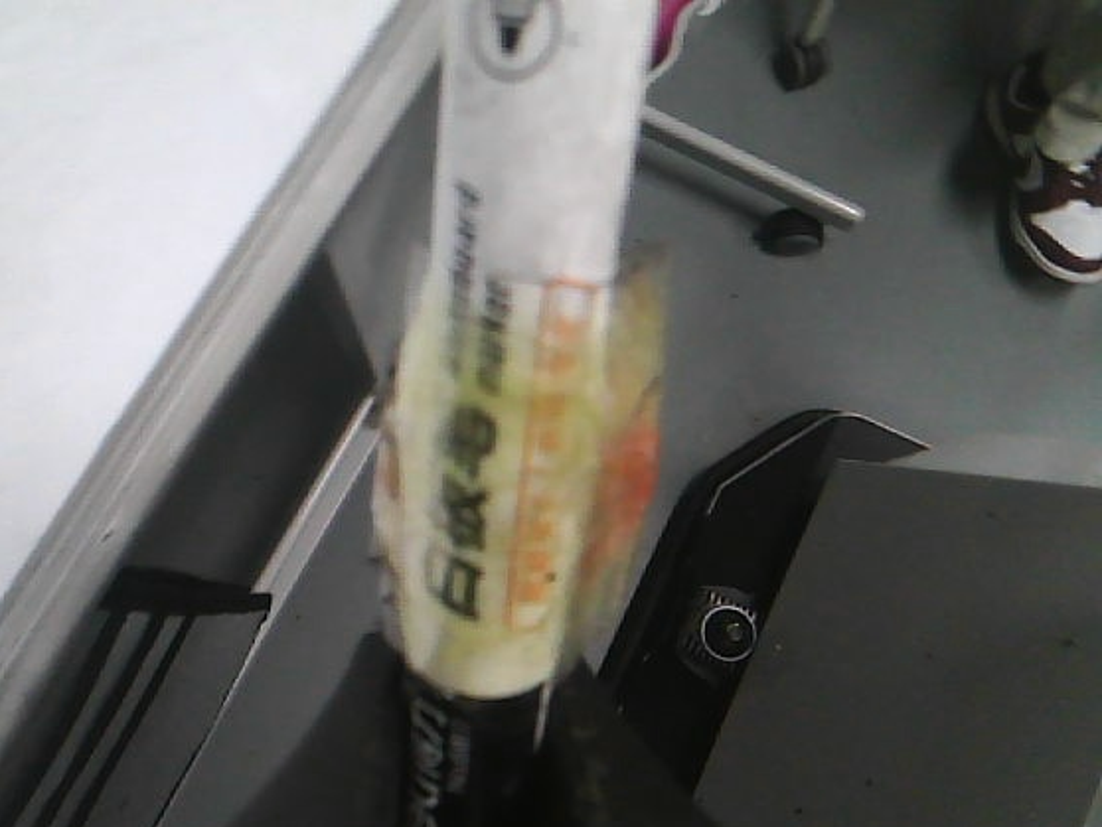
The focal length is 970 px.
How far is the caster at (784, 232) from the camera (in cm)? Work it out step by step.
Actual span ≈ 7.1 cm
Opposite edges: (755, 232), (822, 232)
Apparent span = 822 − 755 = 67 px
Distance from the camera = focal length × actual span ÷ apparent span = 970 × 7.1 ÷ 67 = 102.8 cm
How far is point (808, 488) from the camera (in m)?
0.914
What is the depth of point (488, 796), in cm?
9.4
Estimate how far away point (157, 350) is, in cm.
23.3
